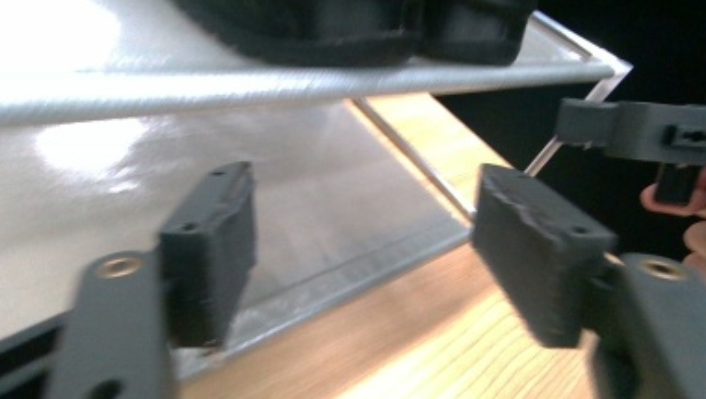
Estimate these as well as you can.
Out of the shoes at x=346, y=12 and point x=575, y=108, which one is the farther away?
Point x=575, y=108, I'd say.
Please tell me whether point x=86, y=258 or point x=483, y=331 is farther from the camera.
Farther: point x=483, y=331
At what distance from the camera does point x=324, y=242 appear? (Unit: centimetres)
That's 34.4 cm.
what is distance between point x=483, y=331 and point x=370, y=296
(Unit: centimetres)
Approximately 10.2 cm.
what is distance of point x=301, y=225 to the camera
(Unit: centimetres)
Approximately 34.8 cm.
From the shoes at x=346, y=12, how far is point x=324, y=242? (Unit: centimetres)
The distance is about 23.4 cm.
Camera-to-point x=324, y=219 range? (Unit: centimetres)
Point x=324, y=219 sits about 36.2 cm away.
